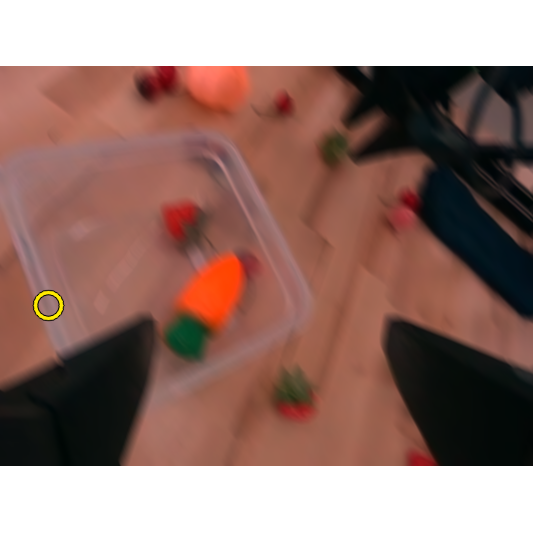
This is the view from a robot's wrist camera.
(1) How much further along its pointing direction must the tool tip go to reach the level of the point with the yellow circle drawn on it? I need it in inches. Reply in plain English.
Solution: Ignoring sideways offset, the point with the yellow circle drawn on it is ahead of the fingertips along the gripper's axis by 4.0 inches.
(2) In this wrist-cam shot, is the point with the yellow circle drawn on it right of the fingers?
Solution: no
